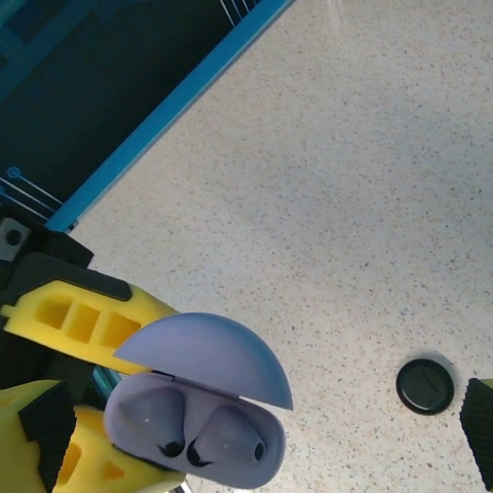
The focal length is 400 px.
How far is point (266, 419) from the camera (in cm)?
10.2
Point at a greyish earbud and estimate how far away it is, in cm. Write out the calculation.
Pixel: (154, 411)
Edges: (130, 422), (183, 422)
Size in pixels = 183 − 130 = 53 px
Physical size ≈ 1.3 cm
Distance = focal length × physical size / size in pixels = 400 × 1.3 / 53 = 9.8 cm
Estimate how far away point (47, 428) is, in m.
0.08
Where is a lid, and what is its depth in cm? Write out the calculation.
Pixel: (207, 349)
Edges: (144, 328), (284, 375)
Size in pixels = √((284 − 144)² + (375 − 328)²) = 148 px
Physical size ≈ 3.7 cm
Distance = focal length × physical size / size in pixels = 400 × 3.7 / 148 = 10.0 cm
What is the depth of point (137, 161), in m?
0.65
